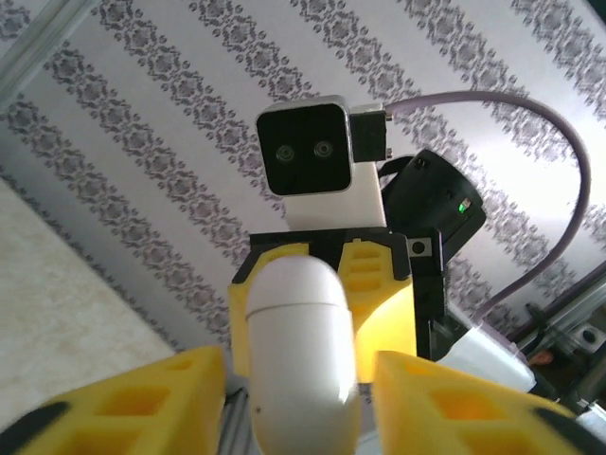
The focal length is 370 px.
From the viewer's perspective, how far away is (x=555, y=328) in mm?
673

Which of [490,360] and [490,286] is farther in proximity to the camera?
[490,286]

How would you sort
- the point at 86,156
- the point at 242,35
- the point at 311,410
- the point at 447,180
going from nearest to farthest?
the point at 311,410 → the point at 447,180 → the point at 242,35 → the point at 86,156

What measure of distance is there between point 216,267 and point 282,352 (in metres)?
0.667

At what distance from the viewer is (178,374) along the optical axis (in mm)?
76

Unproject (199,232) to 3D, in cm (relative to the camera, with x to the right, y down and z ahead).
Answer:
(-18.7, 0.4, 71.8)

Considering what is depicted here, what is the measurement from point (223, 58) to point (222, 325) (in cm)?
50.6

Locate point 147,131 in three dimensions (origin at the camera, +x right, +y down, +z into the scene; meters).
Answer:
(-0.279, -0.185, 0.692)

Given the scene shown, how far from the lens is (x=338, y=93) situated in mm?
664

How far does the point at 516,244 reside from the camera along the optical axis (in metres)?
0.693

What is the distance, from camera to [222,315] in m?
0.743

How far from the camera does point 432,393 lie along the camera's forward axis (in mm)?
71

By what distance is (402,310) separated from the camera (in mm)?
118

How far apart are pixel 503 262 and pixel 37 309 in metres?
0.774

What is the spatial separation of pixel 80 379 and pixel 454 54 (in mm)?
767

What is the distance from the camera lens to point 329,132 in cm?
16.7

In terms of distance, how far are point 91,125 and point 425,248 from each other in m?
0.712

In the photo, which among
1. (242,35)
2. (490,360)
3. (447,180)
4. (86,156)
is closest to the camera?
(447,180)

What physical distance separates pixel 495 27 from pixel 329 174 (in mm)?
648

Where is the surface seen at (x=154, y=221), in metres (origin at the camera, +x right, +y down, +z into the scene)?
(-0.274, -0.018, 0.718)

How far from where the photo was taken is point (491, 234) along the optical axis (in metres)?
0.692

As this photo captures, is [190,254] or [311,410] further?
[190,254]

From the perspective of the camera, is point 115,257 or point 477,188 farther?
point 115,257
